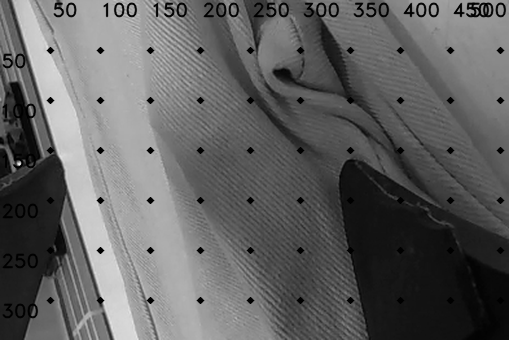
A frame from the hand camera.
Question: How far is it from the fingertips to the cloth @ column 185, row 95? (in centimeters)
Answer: Roughly 2.6 centimeters.

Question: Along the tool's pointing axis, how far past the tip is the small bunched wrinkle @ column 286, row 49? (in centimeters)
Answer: Approximately 2.9 centimeters.

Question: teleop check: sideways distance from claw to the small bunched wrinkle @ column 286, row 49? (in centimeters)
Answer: About 2.5 centimeters right.

